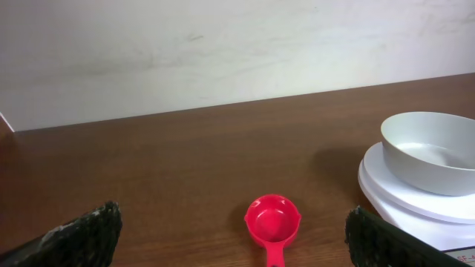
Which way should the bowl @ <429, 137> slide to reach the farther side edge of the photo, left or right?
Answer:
left
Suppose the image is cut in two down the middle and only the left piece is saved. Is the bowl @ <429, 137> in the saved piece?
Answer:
no
